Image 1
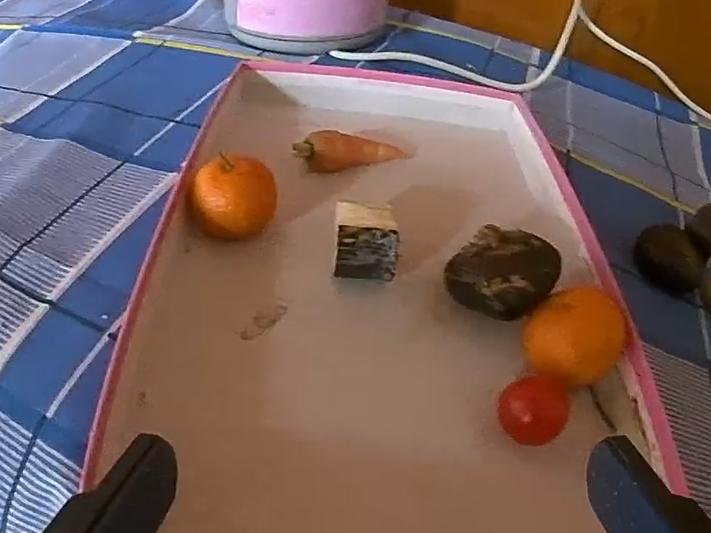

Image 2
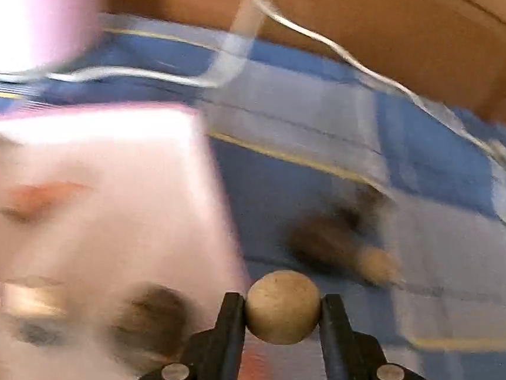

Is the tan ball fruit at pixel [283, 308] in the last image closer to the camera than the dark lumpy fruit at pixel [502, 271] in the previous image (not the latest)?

yes

